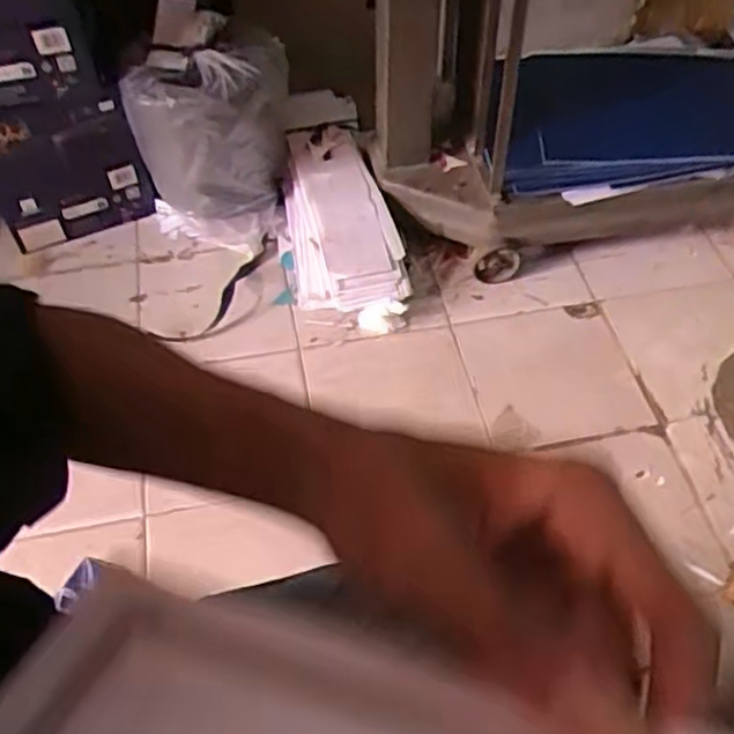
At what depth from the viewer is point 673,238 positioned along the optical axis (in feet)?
5.415

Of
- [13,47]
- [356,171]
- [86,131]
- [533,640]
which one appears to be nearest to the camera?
[533,640]

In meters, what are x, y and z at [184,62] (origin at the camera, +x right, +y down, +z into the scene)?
(-0.355, -0.590, 1.501)

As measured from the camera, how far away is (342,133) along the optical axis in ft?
5.707

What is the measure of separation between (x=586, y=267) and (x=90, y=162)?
1.059 meters

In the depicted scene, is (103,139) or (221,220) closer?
(103,139)

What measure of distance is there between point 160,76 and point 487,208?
0.679 meters

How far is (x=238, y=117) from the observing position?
149.0 centimetres

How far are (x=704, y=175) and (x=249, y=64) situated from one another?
3.031 feet

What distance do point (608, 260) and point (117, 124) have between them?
1.050m

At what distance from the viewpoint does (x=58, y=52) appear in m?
1.405

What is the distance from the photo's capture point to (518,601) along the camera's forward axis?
20.6cm

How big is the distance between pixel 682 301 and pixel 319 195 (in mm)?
806

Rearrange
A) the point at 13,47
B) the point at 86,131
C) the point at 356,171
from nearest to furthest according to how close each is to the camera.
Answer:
the point at 13,47, the point at 86,131, the point at 356,171

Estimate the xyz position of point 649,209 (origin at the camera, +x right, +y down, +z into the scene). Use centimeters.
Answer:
(57.5, -32.1, 158.9)

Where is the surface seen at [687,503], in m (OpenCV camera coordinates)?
(0.542, 0.231, 1.325)

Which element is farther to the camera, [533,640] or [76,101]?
[76,101]

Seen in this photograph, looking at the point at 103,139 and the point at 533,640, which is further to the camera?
the point at 103,139

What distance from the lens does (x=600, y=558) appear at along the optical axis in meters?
0.204

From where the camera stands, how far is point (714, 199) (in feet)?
5.230

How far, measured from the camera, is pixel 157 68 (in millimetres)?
1473

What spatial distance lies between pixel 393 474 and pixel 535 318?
141.8 centimetres

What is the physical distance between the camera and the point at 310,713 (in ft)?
0.702
